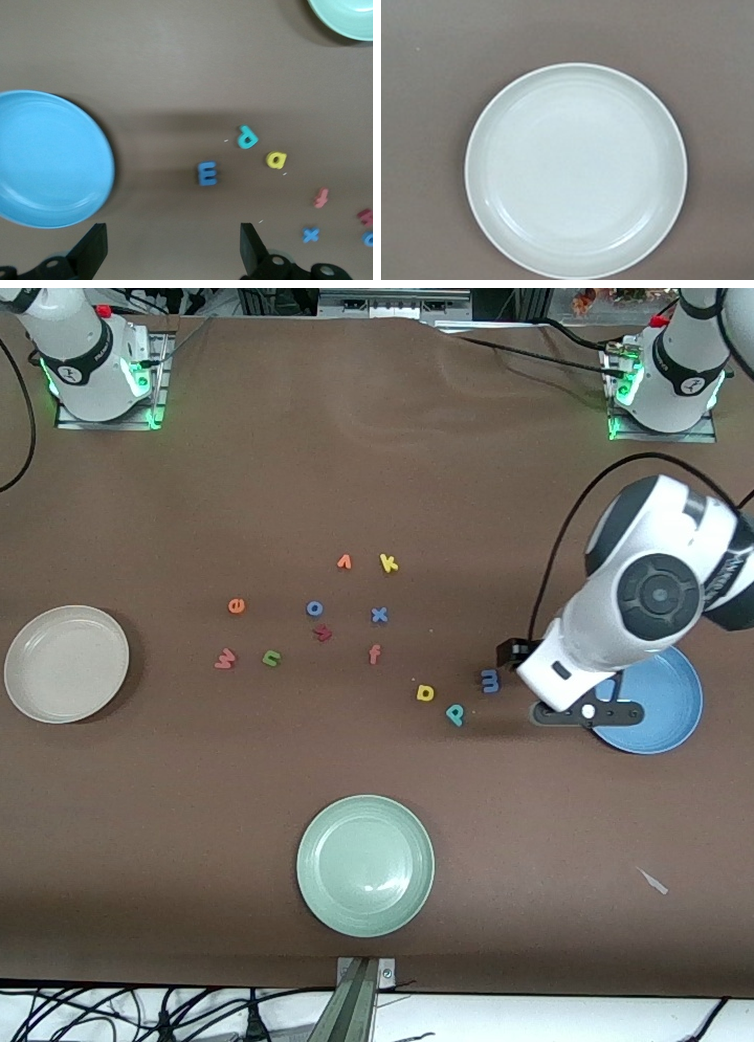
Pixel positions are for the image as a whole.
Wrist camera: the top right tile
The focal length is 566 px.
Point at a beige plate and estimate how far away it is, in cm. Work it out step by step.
Position in the image: (575, 169)
Endpoints: (464, 172), (687, 172)
Size in the image = 687 - 464 = 223 px
Real size ≈ 20.0 cm
Depth = focal length × real size / size in the image = 566 × 20.0 / 223 = 50.8 cm
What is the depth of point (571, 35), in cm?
49.7
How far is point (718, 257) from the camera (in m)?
0.556
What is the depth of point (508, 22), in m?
0.493
